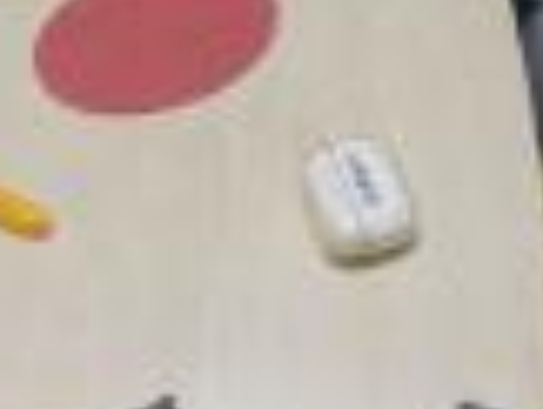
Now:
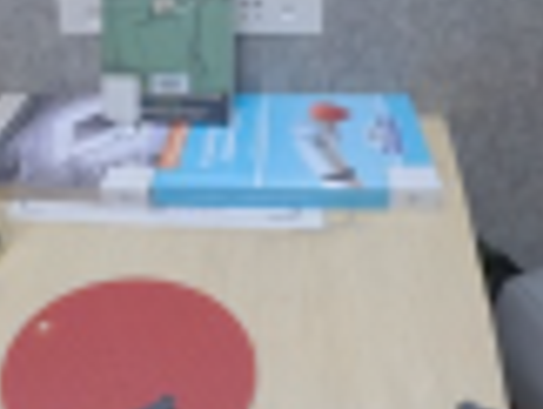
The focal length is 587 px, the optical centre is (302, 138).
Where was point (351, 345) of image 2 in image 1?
[371, 2]
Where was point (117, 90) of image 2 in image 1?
out of view
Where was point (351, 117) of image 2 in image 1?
out of view
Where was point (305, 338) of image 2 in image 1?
out of view
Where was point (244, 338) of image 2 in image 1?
out of view
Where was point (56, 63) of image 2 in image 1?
out of view
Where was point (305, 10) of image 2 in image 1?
out of view
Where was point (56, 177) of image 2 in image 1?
out of view
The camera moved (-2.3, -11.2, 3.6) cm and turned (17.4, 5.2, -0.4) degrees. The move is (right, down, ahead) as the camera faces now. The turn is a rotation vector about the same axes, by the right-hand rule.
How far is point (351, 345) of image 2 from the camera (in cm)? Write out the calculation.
Match in image 1: (371, 2)
Lens distortion: too large to triangulate
Depth ≈ 38.4 cm
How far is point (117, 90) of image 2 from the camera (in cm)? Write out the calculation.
Match in image 1: out of view, so can't triangulate
Depth ≈ 59.2 cm
